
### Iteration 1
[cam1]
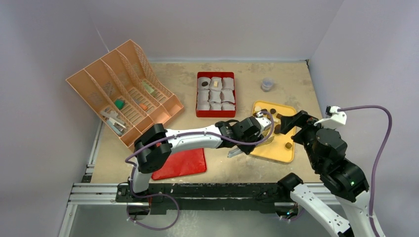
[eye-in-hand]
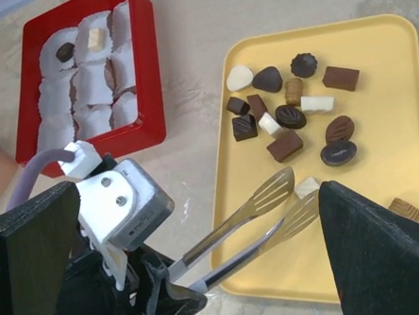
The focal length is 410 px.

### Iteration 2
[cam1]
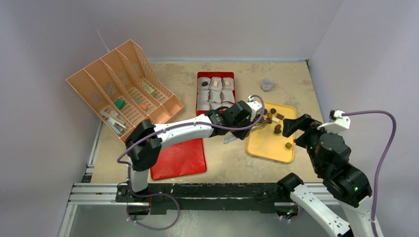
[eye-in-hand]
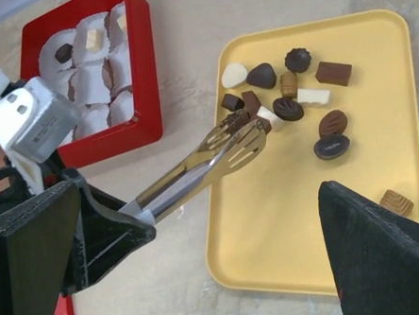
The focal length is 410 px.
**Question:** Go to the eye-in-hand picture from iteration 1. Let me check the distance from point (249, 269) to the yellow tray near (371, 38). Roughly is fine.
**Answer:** 291mm

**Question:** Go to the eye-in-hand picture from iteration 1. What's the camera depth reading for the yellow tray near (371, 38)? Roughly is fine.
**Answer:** 462mm

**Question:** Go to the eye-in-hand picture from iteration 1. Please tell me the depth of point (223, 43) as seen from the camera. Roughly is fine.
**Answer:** 544mm

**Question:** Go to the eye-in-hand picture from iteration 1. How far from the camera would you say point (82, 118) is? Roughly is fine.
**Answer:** 578mm

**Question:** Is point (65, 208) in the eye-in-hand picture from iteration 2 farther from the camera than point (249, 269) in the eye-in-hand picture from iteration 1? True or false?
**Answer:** false

